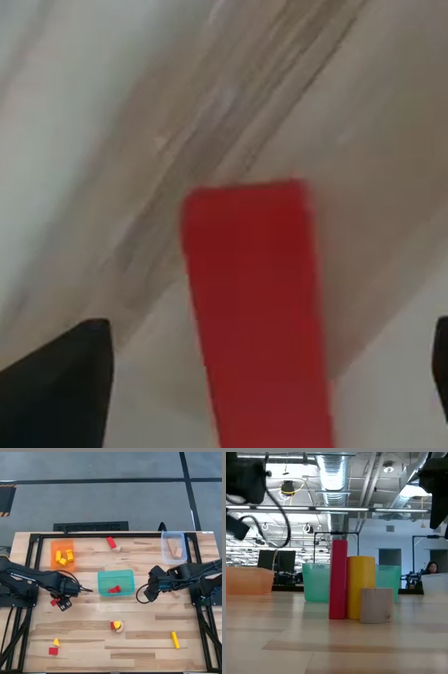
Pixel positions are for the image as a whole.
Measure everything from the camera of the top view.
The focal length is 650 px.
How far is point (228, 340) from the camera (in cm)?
13.4
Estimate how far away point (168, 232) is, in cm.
14.0
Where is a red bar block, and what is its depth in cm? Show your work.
Position in the image: (255, 347)
Endpoints: (200, 355), (324, 344)
Span in the image = √((324 - 200)² + (355 - 344)²) = 124 px
Physical span ≈ 2.6 cm
Depth = focal length · physical span / span in the image = 650 · 2.6 / 124 = 13.6 cm
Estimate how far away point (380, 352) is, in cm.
14.6
